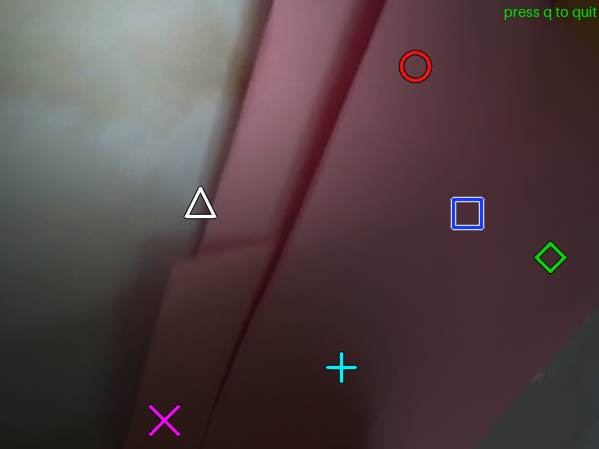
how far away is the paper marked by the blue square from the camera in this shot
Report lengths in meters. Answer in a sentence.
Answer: The depth of the paper marked by the blue square is 0.086 m.
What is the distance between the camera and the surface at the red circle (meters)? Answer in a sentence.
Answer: The surface at the red circle is at a depth of 0.071 m.
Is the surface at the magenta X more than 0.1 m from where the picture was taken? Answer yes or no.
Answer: No.
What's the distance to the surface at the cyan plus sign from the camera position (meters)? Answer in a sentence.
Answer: The camera is separated from the surface at the cyan plus sign by 0.083 m.
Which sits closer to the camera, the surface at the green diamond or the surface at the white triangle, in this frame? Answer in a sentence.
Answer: Between the surface at the green diamond and the surface at the white triangle, the one closer to the camera is the surface at the white triangle.
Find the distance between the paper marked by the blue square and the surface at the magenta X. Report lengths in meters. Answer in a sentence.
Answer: The paper marked by the blue square and the surface at the magenta X are 0.044 m apart.
